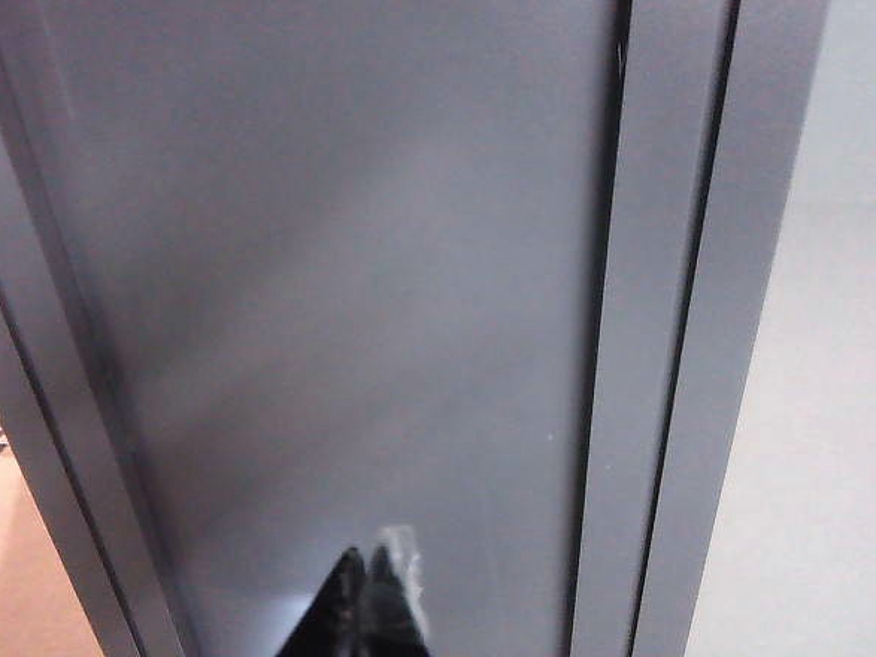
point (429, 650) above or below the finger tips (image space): below
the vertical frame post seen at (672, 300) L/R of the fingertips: right
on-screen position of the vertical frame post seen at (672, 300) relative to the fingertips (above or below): above
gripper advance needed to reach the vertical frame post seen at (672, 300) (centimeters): 15.8
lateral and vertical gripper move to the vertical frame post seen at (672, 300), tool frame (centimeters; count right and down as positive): 9.6, 5.4
